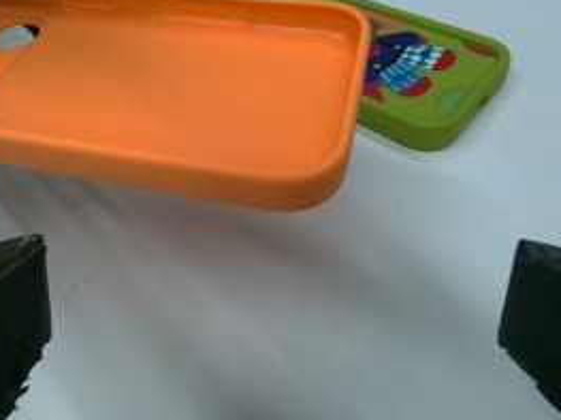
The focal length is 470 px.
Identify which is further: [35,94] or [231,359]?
[231,359]

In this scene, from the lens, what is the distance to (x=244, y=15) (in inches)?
5.81

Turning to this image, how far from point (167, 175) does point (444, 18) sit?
0.224 metres

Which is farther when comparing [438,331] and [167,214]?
[167,214]

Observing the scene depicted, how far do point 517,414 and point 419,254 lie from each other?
5.7cm

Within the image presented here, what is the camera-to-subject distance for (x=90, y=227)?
0.603 ft

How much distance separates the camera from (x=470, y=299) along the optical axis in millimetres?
163

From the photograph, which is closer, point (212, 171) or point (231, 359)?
point (212, 171)

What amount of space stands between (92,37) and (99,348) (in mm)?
105

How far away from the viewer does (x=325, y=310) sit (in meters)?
0.161

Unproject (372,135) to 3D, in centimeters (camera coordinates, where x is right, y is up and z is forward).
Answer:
(4.0, 3.3, 21.2)

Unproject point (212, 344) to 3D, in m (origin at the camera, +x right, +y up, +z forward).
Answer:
(-0.023, -0.045, 0.153)

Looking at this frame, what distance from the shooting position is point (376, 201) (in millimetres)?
189

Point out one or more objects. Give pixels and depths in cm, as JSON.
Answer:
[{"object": "orange case", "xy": [129, 77], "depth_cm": 13.4}]

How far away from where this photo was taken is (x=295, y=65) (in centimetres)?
13.8

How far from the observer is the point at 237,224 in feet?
0.600

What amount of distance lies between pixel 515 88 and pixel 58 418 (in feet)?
0.767

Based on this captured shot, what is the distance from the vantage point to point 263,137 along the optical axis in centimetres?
11.9
